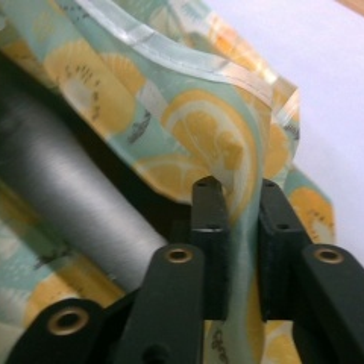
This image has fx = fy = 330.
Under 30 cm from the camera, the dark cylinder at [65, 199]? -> yes
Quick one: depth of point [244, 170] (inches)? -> 3.5 in
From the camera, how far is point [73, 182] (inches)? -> 5.4 in
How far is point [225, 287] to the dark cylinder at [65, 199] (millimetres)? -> 81 mm
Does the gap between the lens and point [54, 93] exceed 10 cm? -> yes
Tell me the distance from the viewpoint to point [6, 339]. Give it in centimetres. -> 15.1 cm
